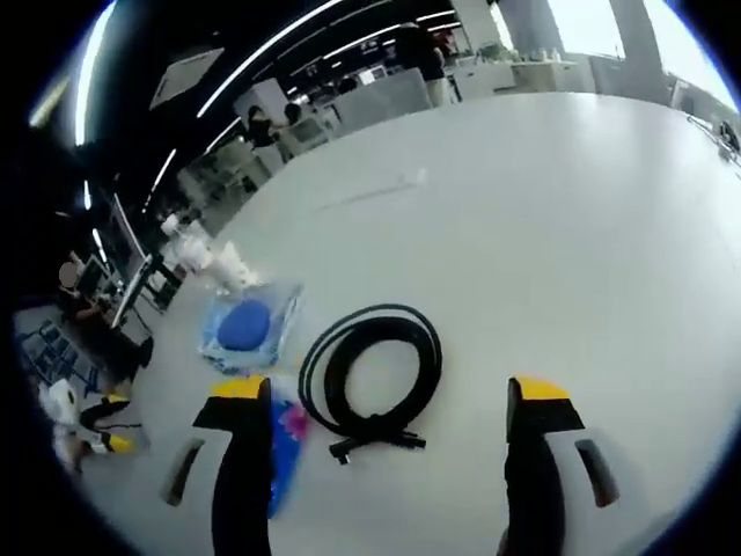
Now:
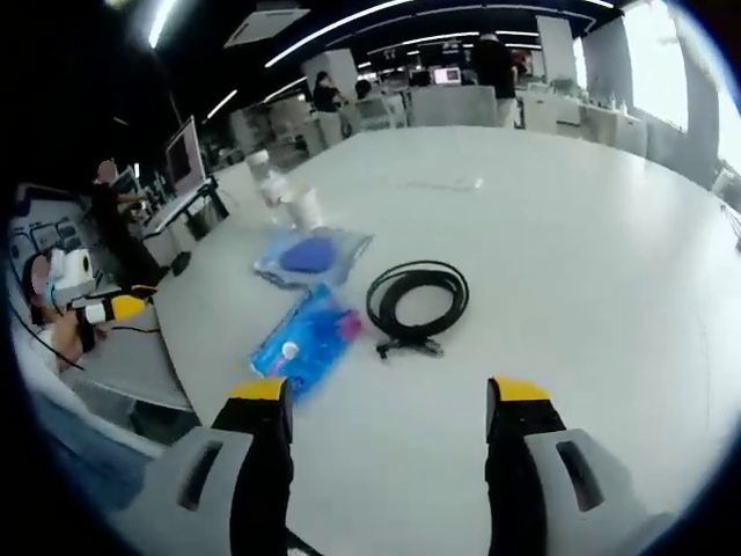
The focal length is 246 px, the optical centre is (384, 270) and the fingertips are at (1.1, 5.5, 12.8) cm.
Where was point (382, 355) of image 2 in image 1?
[342, 460]
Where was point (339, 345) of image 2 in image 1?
[292, 450]
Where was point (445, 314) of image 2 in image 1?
[413, 388]
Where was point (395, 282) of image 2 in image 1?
[338, 347]
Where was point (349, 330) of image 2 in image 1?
[296, 430]
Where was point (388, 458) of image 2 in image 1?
out of view
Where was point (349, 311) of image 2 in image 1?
[290, 402]
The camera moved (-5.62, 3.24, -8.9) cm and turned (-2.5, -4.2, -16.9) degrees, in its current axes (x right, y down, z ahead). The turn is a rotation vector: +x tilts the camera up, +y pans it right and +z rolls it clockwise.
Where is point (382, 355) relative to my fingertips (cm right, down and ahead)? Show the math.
Match in image 1: (342, 460)
Lens distortion: too large to triangulate
Depth ≈ 23.0 cm
Right of the camera ≈ -0.2 cm
Down from the camera ≈ 8.3 cm
From the fingertips = (right, down, depth) − fingertips = (-0.2, 8.3, 23.0) − (1.1, 5.5, 12.8) = (-1.3, 2.8, 10.2) cm
Between the fingers? no
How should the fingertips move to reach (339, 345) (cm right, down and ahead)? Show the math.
Match in image 1: (292, 450)
Lens distortion: too large to triangulate
Depth ≈ 25.1 cm
Right of the camera ≈ -4.8 cm
Down from the camera ≈ 8.0 cm
From the fingertips = (right, down, depth) − fingertips = (-4.8, 8.0, 25.1) − (1.1, 5.5, 12.8) = (-5.9, 2.5, 12.3) cm
Between the fingers? no
